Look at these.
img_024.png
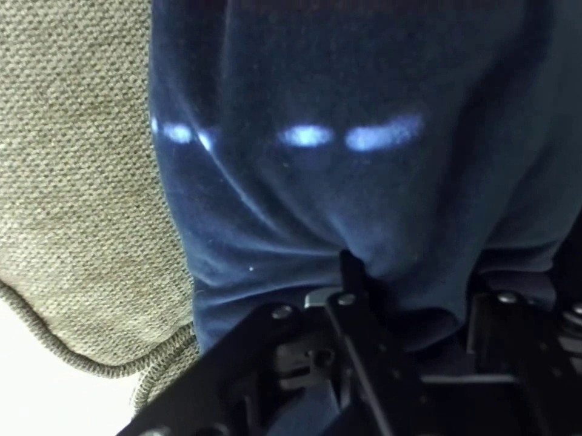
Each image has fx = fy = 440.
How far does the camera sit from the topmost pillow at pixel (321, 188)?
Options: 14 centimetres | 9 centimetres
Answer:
14 centimetres
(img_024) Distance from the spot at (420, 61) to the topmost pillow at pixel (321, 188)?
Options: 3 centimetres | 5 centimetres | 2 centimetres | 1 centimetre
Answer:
5 centimetres
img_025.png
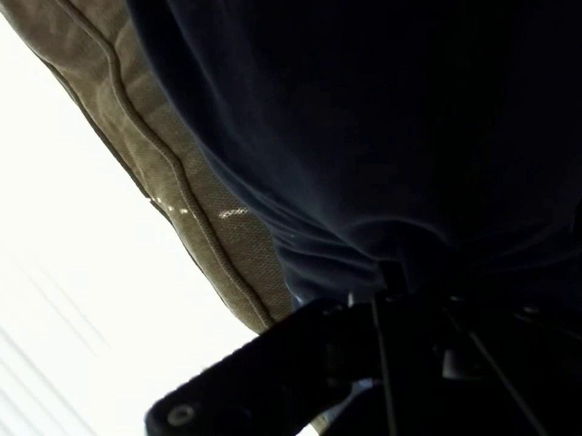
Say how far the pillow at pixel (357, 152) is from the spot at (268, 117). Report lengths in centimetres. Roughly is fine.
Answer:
3 centimetres.
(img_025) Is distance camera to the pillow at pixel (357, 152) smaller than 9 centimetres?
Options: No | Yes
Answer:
No
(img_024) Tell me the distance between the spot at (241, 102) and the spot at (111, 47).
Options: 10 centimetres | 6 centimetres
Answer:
10 centimetres
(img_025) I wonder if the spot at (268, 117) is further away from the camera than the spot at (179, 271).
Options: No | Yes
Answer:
No
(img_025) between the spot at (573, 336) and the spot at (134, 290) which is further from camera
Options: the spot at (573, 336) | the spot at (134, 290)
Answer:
the spot at (134, 290)
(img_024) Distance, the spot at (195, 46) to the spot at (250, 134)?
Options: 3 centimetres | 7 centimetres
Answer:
3 centimetres
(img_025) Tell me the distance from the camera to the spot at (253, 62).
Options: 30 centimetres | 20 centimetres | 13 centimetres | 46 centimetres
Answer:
13 centimetres
